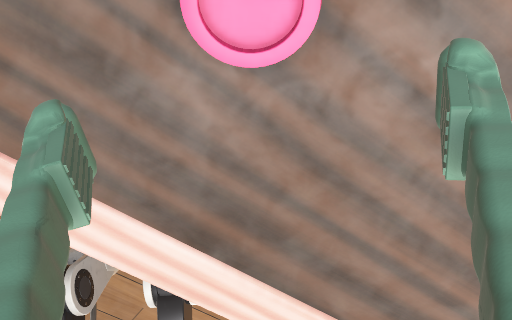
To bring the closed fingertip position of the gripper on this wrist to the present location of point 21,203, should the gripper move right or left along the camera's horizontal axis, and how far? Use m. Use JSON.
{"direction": "left", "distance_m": 0.062}

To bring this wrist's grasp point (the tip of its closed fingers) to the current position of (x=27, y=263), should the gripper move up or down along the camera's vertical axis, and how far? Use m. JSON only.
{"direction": "down", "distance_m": 0.042}

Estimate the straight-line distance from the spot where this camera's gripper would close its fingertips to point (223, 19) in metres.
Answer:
0.174

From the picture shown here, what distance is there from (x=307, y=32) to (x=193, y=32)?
7.7 cm

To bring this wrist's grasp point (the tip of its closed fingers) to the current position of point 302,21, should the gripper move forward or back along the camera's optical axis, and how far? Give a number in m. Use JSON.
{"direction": "forward", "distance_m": 0.148}

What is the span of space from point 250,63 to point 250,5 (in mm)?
39

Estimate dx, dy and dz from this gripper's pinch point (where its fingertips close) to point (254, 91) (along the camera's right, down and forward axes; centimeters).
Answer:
(-0.1, -3.4, 19.3)

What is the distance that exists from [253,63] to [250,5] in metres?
0.039

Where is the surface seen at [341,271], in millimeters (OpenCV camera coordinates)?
(84, 110, 478)

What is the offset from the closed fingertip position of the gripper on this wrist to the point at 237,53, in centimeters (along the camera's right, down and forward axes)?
(-1.3, -5.6, 16.1)

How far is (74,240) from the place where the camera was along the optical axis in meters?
0.449

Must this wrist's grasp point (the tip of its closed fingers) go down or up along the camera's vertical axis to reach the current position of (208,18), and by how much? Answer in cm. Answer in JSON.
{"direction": "up", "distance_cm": 7.8}

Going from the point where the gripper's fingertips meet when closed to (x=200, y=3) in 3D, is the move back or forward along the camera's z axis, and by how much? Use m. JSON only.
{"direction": "forward", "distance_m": 0.149}

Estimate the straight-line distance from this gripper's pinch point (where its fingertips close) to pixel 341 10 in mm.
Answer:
189

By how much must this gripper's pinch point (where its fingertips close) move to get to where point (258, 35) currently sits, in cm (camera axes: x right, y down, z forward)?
(0.2, -6.8, 16.1)

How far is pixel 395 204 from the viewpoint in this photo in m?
0.430

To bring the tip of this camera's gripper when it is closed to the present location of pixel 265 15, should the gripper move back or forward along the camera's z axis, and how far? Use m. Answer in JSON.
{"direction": "forward", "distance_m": 0.153}

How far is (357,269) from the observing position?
1.564 ft

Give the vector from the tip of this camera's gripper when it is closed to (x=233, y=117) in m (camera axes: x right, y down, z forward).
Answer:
(-0.018, -0.015, 0.206)

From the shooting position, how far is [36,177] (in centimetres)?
14.1
